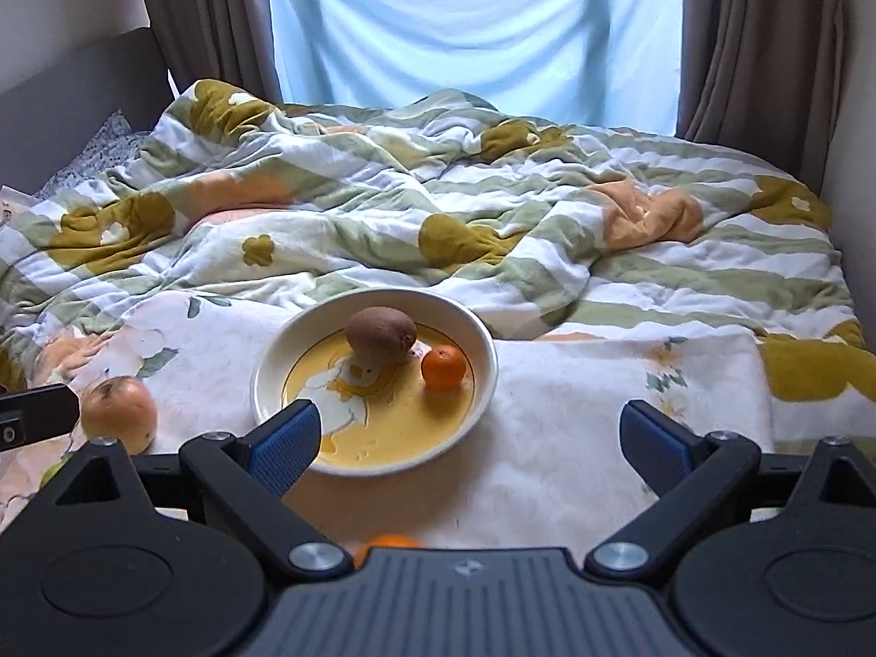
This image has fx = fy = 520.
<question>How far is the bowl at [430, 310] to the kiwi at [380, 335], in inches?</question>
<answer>2.5 inches.</answer>
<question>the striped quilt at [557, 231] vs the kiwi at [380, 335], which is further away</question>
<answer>The striped quilt.</answer>
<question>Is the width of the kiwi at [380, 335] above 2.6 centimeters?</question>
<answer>Yes.</answer>
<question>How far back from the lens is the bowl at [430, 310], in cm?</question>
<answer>45.1 centimeters.</answer>
